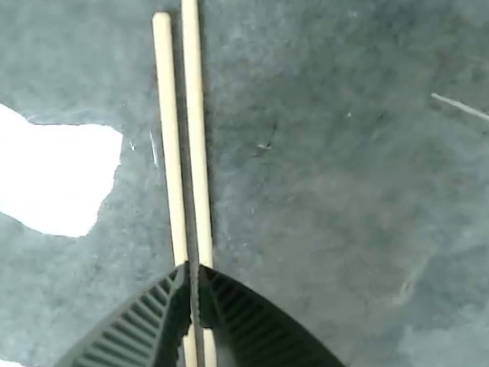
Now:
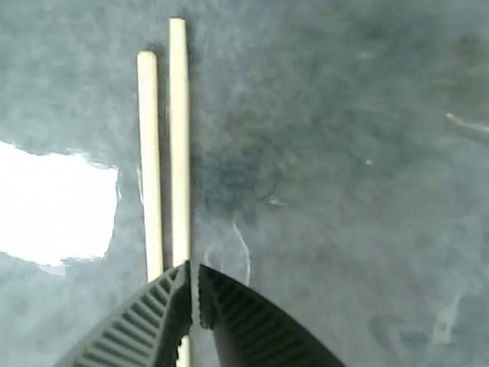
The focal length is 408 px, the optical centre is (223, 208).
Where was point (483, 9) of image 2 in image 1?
out of view
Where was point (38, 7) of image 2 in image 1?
out of view
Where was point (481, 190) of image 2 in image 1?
[450, 153]
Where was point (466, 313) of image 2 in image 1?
[430, 270]
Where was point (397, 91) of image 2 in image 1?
[380, 50]
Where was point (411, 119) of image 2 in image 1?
[391, 78]
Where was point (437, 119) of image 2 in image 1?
[415, 81]
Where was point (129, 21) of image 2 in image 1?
out of view
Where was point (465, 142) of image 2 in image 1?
[438, 105]
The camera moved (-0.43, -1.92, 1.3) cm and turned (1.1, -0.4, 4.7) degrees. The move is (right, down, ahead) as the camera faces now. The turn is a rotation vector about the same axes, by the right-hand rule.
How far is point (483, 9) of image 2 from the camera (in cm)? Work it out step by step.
Match in image 1: out of view, so can't triangulate
Estimated depth ≈ 12.3 cm
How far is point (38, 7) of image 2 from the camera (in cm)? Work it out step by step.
Match in image 1: out of view, so can't triangulate
Estimated depth ≈ 11.8 cm
